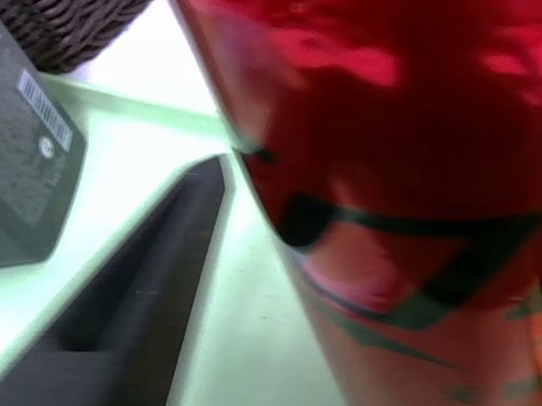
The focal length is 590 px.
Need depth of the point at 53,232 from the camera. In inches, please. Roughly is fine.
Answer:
9
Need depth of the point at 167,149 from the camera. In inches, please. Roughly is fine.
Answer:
10
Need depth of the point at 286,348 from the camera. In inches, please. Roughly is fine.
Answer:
7
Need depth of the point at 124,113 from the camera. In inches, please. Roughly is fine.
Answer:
10
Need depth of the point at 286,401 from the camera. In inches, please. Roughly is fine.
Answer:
7
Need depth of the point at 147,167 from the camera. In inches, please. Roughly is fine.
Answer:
10
